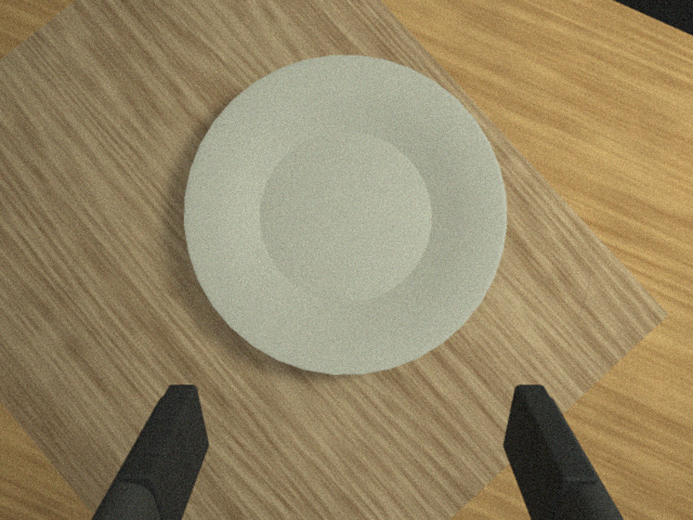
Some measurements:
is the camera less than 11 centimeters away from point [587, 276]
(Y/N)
N.
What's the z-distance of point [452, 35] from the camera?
About 28.8 centimeters.
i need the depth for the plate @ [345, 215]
About 27.5 centimeters.
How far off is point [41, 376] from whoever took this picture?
About 27.0 centimeters.
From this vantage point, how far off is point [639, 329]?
About 27.6 centimeters.
